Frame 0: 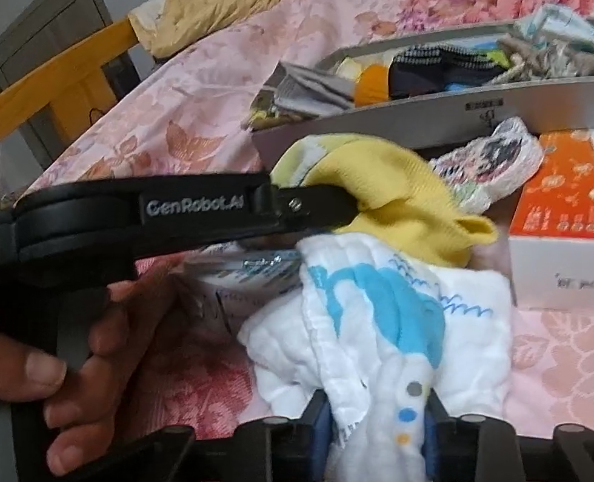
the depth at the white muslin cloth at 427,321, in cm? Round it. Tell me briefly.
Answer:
The depth is 14 centimetres.
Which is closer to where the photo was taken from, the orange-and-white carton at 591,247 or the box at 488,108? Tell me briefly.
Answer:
The orange-and-white carton, by the look of it.
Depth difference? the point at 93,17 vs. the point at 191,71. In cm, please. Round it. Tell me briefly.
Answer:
Looks like 99 centimetres.
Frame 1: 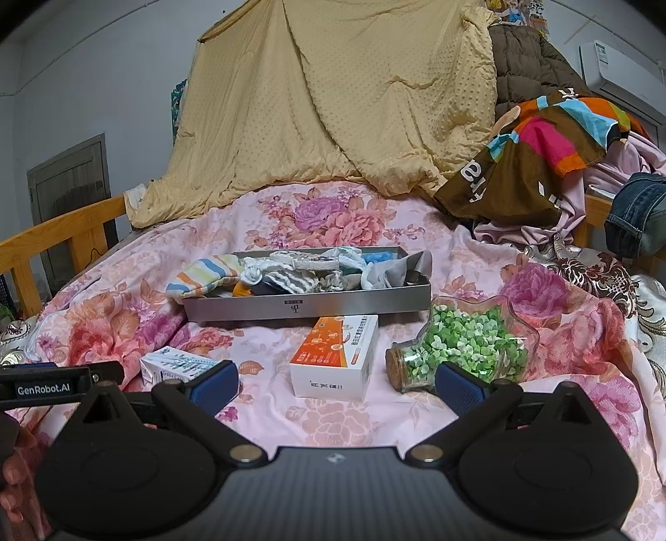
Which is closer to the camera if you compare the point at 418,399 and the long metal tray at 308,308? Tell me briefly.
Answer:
I'd say the point at 418,399.
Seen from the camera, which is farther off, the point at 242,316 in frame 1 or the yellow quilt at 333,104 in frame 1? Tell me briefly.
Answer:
Looks like the yellow quilt at 333,104 in frame 1.
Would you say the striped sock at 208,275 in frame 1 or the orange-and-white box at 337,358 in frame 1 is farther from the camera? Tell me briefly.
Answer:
The striped sock is deeper.
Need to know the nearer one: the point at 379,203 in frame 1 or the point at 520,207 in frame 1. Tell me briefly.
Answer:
The point at 520,207 in frame 1 is nearer the lens.
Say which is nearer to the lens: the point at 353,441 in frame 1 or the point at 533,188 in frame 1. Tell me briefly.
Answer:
The point at 353,441 in frame 1, I think.
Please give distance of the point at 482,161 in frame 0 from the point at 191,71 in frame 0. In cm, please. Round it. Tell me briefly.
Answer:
Just about 31 centimetres.
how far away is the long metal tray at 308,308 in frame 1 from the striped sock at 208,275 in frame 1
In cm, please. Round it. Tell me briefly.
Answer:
Roughly 16 centimetres in a straight line.
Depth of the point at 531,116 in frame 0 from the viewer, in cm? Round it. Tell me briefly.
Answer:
Estimated at 24 centimetres.
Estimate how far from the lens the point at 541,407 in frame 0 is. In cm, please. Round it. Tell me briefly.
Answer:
Its depth is about 16 centimetres.
